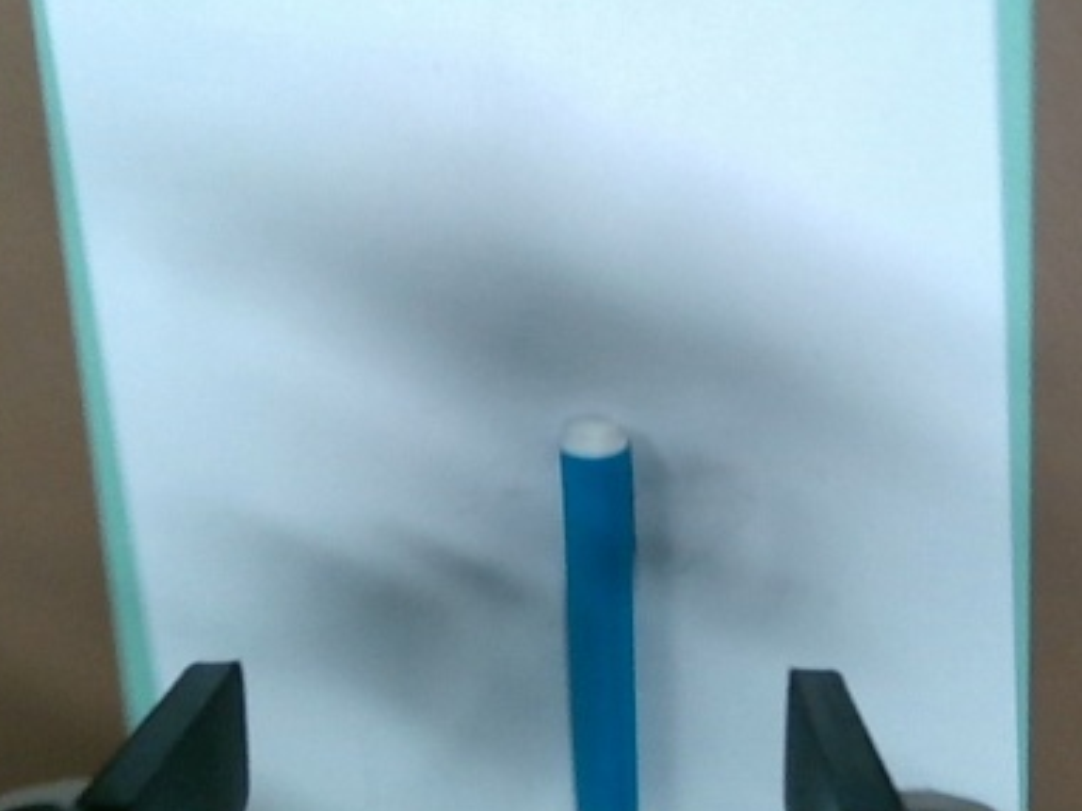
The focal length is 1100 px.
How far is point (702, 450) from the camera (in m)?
0.256
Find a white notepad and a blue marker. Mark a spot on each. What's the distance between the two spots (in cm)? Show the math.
White notepad: at (512, 83), depth ≈ 24.4 cm
Blue marker: at (594, 447), depth ≈ 25.4 cm
Difference in the image plane ≈ 8.5 cm
Depth difference = 25.4 - 24.4 = 1.0 cm
Distance = sqrt(difference in the image plane^2 + depth difference^2) = sqrt(8.5^2 + 1.0^2) = 8.6 cm
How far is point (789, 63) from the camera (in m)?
0.242
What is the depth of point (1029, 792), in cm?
27.0
